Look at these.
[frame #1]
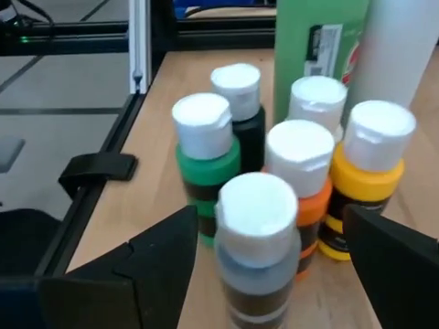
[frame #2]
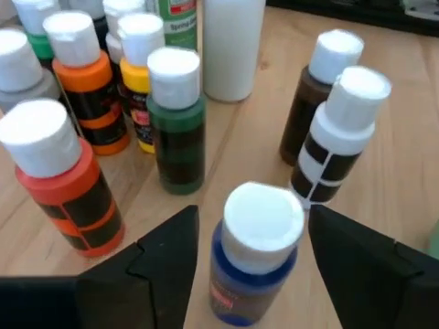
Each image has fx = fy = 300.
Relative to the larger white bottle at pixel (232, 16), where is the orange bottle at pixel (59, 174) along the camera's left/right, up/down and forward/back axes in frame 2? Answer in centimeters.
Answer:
Left by 7.7 centimeters / down by 11.5 centimeters / back by 9.4 centimeters.
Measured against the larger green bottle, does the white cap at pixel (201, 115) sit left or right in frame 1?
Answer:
Left.
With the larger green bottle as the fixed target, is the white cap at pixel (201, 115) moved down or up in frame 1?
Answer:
Up.
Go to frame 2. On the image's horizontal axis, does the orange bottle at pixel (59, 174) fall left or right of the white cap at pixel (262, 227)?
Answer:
Left.
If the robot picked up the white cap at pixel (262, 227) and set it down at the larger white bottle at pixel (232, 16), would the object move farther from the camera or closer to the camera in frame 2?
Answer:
Farther.
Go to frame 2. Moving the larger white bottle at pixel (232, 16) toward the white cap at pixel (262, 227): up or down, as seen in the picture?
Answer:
Down.
